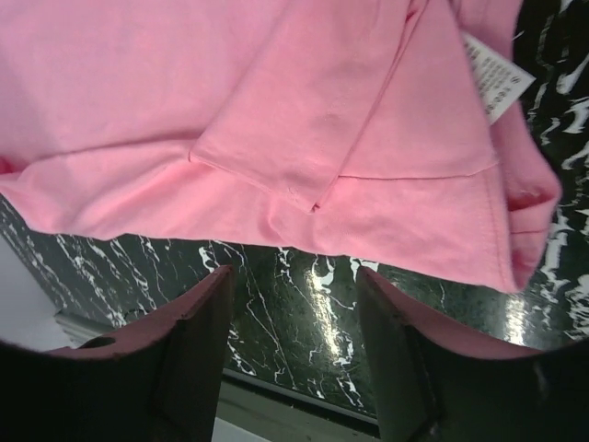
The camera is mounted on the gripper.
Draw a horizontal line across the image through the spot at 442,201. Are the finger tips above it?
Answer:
no
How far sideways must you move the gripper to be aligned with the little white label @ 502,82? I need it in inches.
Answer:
3.8 right
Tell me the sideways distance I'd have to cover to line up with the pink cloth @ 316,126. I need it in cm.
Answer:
1.3 right
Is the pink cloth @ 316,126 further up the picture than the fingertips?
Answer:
yes
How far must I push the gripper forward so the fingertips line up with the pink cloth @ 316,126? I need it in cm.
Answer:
11.0
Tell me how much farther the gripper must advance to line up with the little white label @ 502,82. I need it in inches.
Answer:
3.0
